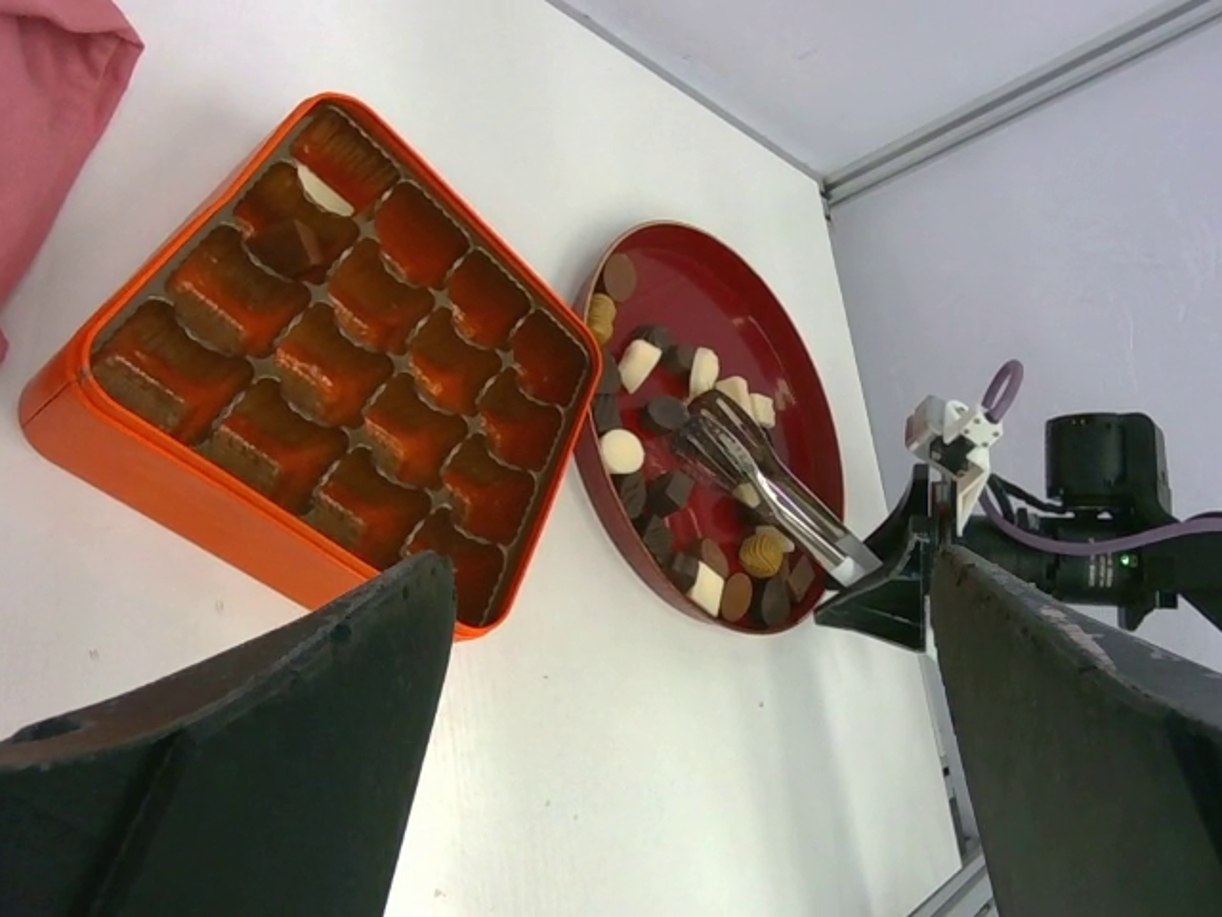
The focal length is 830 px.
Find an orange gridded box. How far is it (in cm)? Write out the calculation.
Location: (319, 392)
Edge pixels: (168, 243), (516, 586)
Apparent size = √((516 - 168)² + (586 - 243)²) = 489 px
Physical size ≈ 18.3 cm
Distance from the camera = focal length × physical size / apparent size = 830 × 18.3 / 489 = 31.1 cm
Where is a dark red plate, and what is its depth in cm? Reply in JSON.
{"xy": [678, 281], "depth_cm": 62.3}
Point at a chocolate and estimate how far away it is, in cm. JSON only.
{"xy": [667, 411], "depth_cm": 54.5}
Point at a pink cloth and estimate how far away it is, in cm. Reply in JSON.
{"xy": [4, 71], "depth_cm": 26.8}
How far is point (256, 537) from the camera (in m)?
0.298
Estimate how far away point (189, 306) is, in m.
0.293
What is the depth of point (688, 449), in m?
0.558
